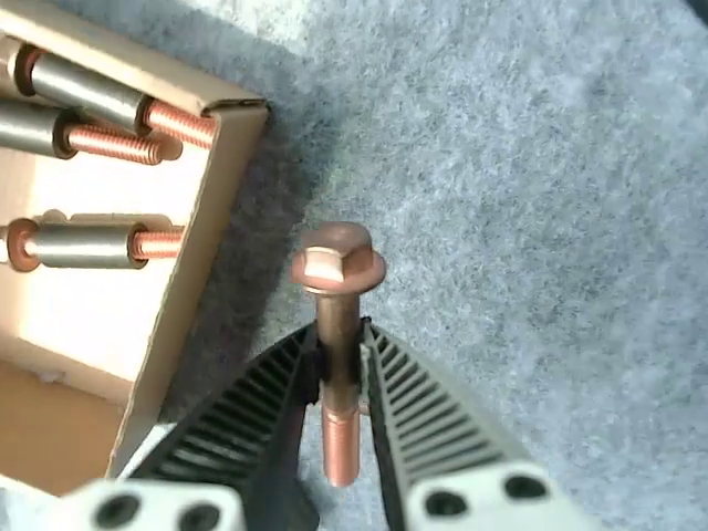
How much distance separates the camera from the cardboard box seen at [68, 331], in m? The cardboard box seen at [68, 331] sits about 0.222 m away.
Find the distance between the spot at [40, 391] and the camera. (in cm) Its depth is about 21.4 cm.
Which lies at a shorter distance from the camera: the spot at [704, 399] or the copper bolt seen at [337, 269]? Closer: the copper bolt seen at [337, 269]
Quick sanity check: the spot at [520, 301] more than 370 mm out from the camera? No
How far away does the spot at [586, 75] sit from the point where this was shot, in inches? Its depth is about 6.7 in.
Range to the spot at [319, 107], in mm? Somewhere near 185 mm.
